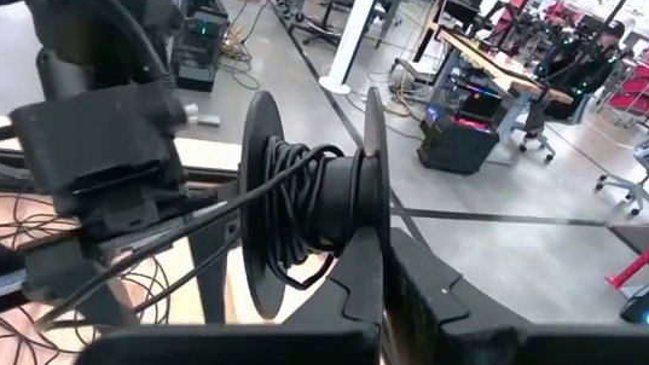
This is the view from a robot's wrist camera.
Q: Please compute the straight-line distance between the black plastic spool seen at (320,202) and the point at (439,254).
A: Around 2.16 m
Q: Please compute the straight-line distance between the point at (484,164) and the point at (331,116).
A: Around 1.42 m
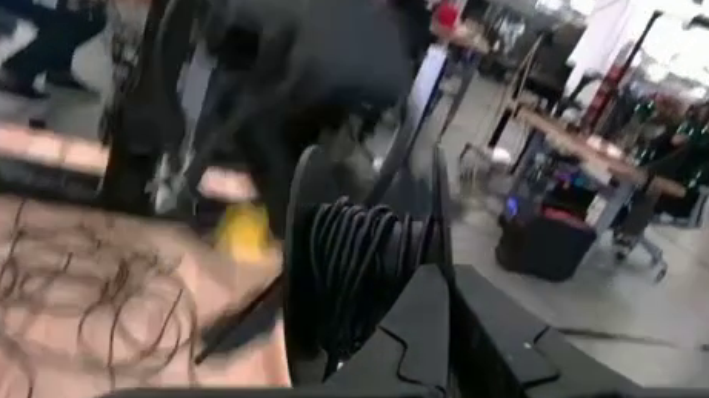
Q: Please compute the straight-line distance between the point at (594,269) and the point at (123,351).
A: Around 3.54 m
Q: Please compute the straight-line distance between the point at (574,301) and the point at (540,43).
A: Around 2.02 m
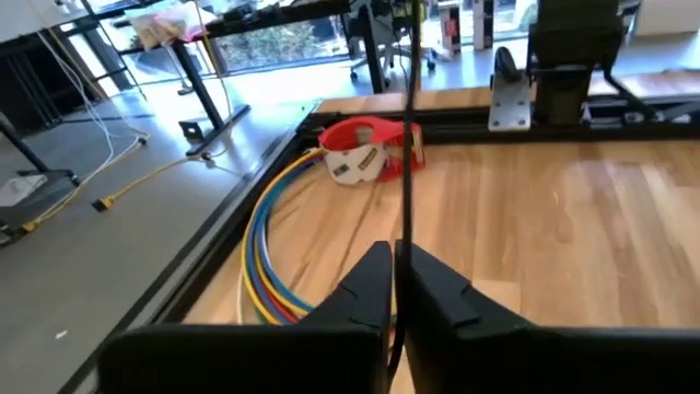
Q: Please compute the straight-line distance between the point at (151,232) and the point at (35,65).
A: Around 2.80 m
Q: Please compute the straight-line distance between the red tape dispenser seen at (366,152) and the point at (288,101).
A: Around 2.74 m
